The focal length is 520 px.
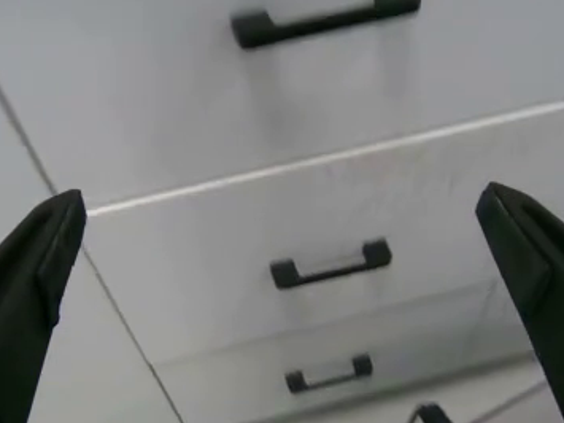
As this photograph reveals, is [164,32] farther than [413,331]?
No

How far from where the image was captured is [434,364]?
658 millimetres

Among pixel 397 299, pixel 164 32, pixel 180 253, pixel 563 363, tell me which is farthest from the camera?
pixel 397 299

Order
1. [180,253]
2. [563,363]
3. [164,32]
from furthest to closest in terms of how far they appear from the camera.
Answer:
1. [180,253]
2. [164,32]
3. [563,363]

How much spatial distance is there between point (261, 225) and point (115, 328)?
0.535ft

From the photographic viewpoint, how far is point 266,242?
0.415 metres

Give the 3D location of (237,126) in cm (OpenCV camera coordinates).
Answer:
(-3.0, -5.5, 33.9)

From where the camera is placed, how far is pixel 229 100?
0.325 meters

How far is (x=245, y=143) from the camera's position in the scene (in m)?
0.350

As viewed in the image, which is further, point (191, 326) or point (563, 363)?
point (191, 326)

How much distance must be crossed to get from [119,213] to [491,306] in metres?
0.431

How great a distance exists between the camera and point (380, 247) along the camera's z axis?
0.448 meters

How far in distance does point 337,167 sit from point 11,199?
0.226 meters

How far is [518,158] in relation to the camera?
0.432 metres

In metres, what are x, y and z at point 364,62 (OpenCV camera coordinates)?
(0.051, -0.094, 0.335)

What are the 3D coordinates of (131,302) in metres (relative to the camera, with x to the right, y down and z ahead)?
(-0.127, 0.077, 0.421)

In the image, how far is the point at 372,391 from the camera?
0.669m

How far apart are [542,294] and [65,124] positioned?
27.7 cm

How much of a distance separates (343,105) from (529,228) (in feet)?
0.806

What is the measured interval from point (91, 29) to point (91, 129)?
62mm

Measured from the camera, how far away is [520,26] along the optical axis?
1.144 feet

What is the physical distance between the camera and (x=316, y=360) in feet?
1.867

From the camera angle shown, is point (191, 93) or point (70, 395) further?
point (70, 395)
